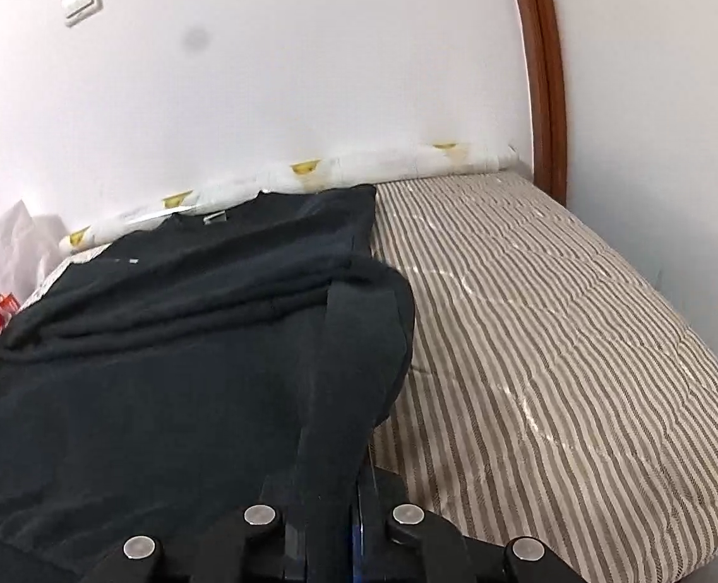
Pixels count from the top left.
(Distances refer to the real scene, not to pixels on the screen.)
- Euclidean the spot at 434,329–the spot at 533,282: 5 inches
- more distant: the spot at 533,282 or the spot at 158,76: the spot at 158,76
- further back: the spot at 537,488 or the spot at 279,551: the spot at 537,488
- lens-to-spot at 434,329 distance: 12 inches
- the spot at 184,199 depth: 26 inches
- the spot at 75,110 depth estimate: 23 inches
